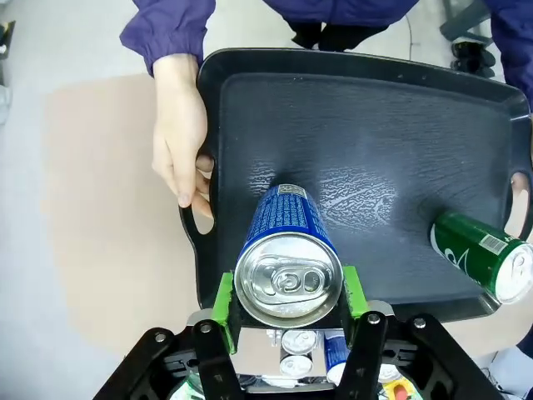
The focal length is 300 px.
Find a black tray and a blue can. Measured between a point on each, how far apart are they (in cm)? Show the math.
Black tray: pixel (376, 116), depth ≈ 28.7 cm
Blue can: pixel (287, 251), depth ≈ 13.7 cm
Offset across the image ≈ 15.2 cm
Depth offset = 28.7 − 13.7 = 15.0 cm
Distance = √(offset across the image² + depth offset²) = √(15.2² + 15.0²) = 21.4 cm
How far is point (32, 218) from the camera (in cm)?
149.1
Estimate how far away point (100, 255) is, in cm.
53.3
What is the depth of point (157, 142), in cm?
26.4
